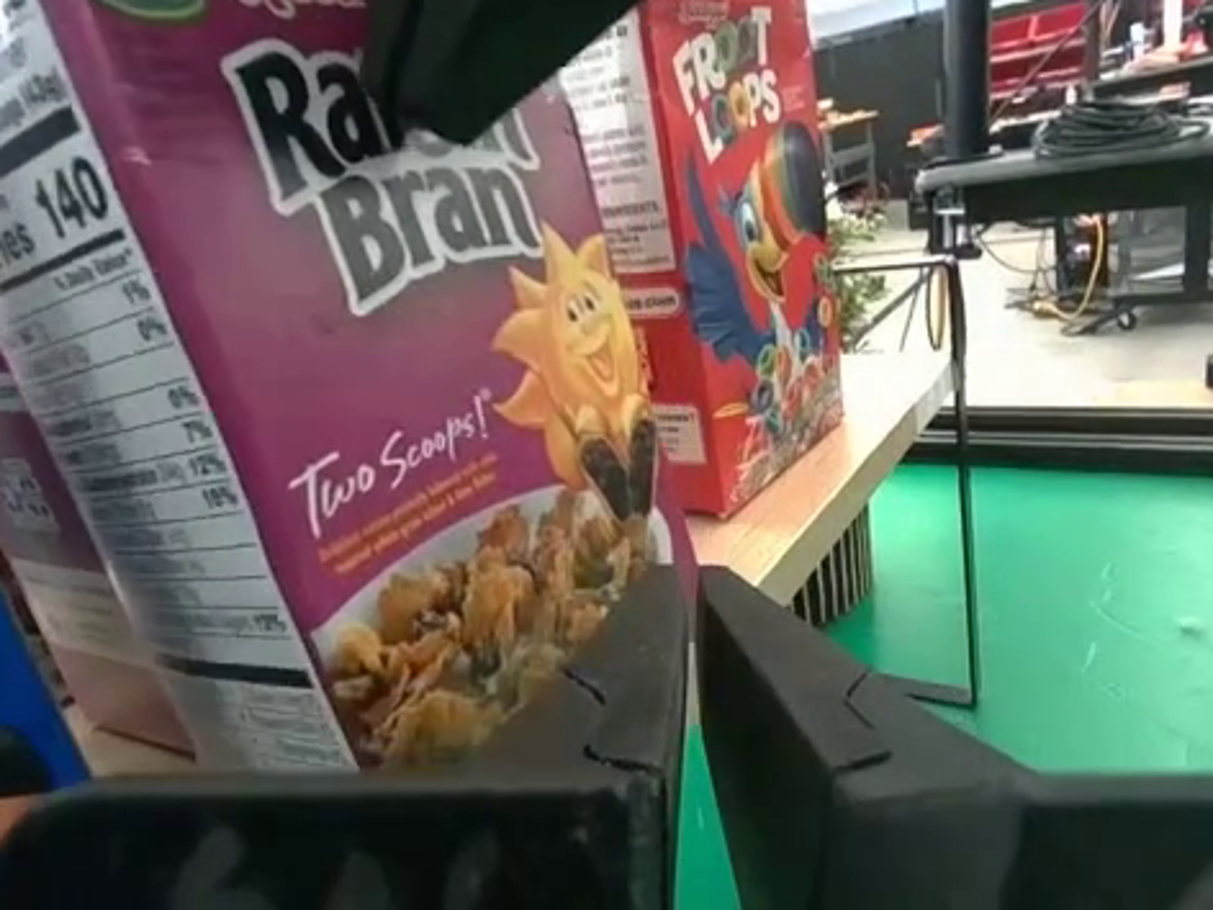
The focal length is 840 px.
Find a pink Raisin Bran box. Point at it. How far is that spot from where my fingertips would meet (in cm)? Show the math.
Where the fingertips would meet: pixel (691, 600), depth ≈ 11.0 cm
Pink Raisin Bran box: pixel (307, 302), depth ≈ 9.1 cm
Forward = object depth - fingertip depth = 9.1 - 11.0 = -1.9 cm
Right of the fingertips ≈ -4.4 cm
Down from the fingertips ≈ -3.6 cm
Distance = sqrt(forward^2 + right^2 + down^2) = sqrt((-1.9)^2 + (-4.4)^2 + (-3.6)^2) = 6.0 cm
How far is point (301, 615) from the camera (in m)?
0.093
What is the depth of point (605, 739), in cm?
6.2
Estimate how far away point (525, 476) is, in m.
0.115
